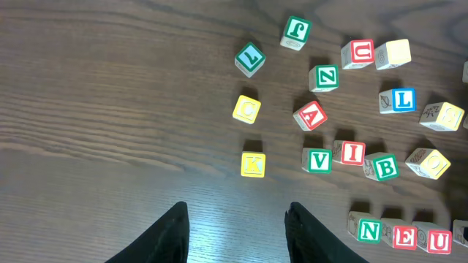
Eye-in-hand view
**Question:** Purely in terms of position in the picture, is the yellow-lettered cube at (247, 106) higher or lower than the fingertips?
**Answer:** higher

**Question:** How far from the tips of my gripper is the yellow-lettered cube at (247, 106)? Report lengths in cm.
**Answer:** ~22.3 cm

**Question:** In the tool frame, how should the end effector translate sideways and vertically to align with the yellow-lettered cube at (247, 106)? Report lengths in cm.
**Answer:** right: 1.6 cm, then down: 3.3 cm

